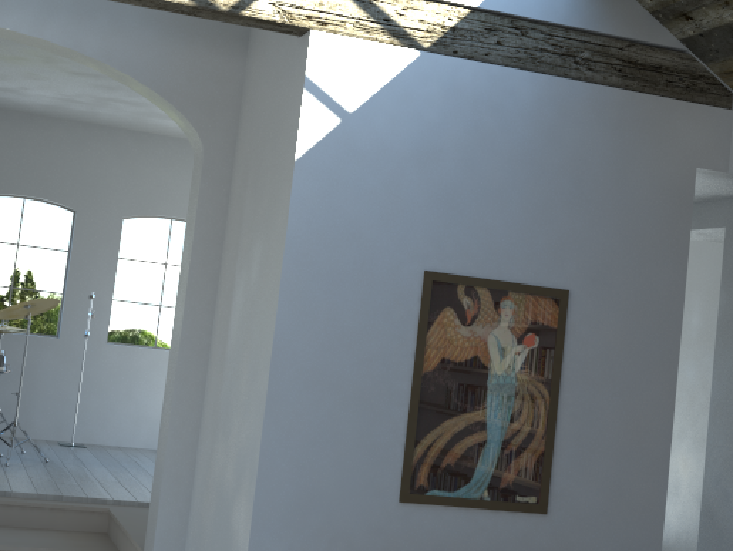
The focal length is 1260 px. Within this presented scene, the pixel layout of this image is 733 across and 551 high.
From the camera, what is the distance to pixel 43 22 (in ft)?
21.2

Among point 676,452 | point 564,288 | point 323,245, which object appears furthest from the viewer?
point 676,452

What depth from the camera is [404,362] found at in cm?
575

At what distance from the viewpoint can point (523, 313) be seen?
594 cm

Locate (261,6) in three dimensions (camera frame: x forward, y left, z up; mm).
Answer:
(5560, 469, 1198)

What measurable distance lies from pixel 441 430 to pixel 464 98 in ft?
5.02

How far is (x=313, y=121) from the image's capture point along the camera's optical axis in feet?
18.4

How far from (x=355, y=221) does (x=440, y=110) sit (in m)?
0.67

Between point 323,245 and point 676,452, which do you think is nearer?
point 323,245

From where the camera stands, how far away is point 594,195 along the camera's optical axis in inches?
239

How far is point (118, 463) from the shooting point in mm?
10371

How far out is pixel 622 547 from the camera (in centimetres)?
609

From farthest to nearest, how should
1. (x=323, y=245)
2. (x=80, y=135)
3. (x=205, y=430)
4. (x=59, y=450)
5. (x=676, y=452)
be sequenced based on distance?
(x=80, y=135), (x=59, y=450), (x=676, y=452), (x=205, y=430), (x=323, y=245)

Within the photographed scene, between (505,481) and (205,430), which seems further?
(205,430)

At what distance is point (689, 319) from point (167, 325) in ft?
16.4

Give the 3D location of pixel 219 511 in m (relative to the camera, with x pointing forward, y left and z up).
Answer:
(6.06, 0.70, -1.13)

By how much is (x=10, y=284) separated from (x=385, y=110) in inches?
264

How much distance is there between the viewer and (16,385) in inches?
448

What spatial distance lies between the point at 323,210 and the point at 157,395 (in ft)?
21.6

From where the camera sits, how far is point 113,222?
38.4ft

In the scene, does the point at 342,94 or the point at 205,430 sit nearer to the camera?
the point at 342,94

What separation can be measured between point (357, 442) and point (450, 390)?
0.50 metres

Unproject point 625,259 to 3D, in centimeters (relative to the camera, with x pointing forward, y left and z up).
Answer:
(612, -124, 8)
